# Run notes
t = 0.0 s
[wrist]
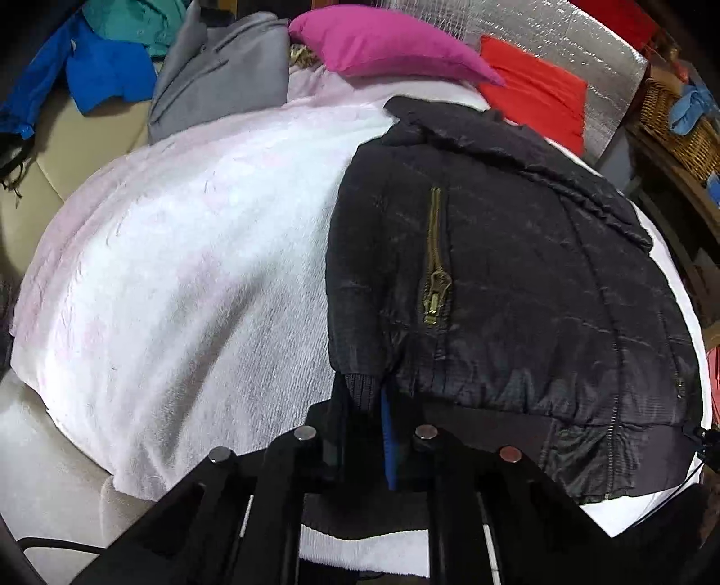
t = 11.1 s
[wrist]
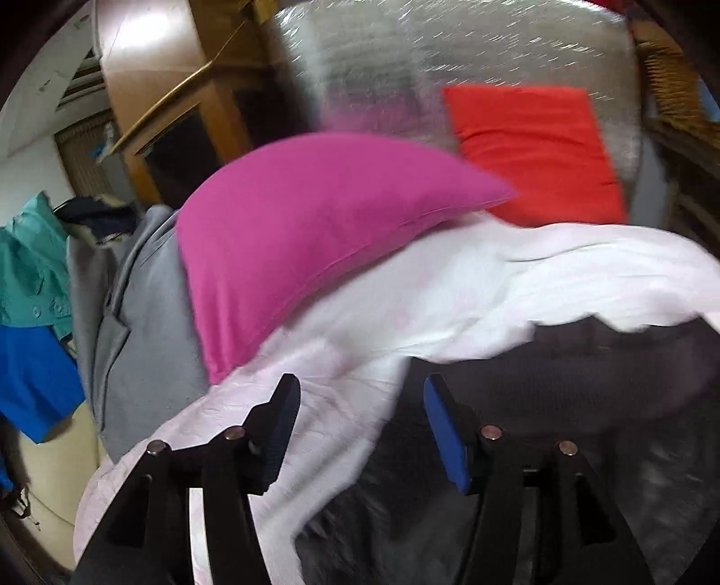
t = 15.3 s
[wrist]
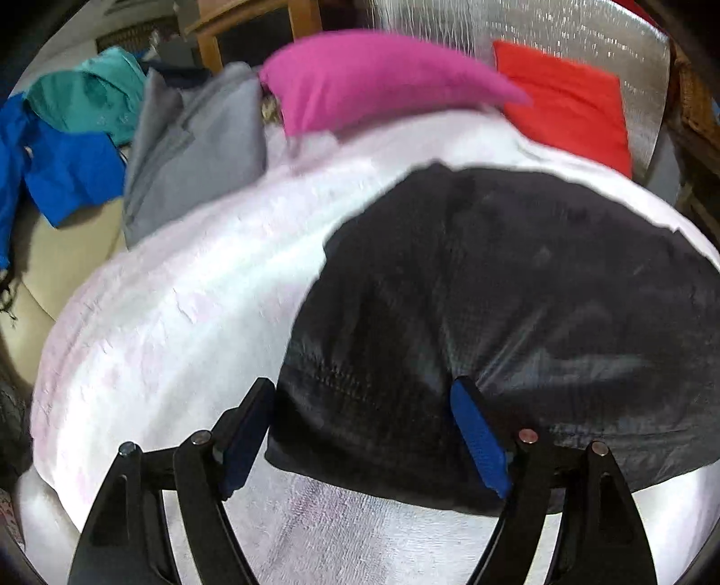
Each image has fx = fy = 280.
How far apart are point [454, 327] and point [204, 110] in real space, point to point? about 560 mm
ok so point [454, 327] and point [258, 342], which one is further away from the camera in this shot point [258, 342]
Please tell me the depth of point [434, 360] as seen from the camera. about 113 mm
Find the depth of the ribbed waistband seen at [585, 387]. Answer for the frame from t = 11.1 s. about 177 mm
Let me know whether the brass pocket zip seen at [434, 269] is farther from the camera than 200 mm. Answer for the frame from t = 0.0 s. nope
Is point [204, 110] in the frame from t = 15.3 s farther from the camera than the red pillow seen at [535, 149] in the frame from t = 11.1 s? nope
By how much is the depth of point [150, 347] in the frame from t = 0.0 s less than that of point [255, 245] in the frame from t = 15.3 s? 103 mm
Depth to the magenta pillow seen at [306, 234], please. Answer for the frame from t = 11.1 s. about 228 mm
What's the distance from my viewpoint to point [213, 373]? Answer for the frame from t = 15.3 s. about 168 mm
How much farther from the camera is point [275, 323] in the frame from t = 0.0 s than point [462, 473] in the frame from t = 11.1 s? 98 mm
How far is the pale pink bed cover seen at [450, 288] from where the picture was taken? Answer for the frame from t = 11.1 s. about 318 mm
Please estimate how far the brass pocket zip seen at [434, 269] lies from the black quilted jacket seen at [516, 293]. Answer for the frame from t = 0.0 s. about 63 mm
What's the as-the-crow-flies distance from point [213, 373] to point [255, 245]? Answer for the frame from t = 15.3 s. about 135 mm
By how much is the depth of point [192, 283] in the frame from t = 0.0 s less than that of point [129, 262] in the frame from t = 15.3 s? 118 mm
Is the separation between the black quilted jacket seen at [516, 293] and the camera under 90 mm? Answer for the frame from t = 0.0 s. nope
